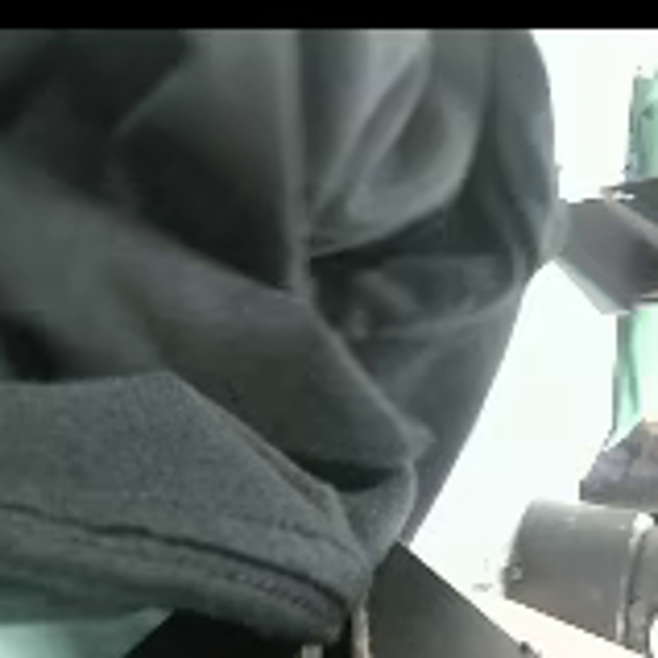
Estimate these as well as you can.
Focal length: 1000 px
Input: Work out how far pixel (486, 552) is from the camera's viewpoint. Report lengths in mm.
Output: ~573 millimetres
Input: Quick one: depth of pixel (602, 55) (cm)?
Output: ~74.0 centimetres
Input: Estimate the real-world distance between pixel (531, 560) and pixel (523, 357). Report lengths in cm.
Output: ~12.5 centimetres
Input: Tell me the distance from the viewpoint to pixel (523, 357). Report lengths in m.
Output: ~0.612 metres
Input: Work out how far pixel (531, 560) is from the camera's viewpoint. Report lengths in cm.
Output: ~59.9 centimetres
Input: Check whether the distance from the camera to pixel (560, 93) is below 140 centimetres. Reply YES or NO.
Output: YES
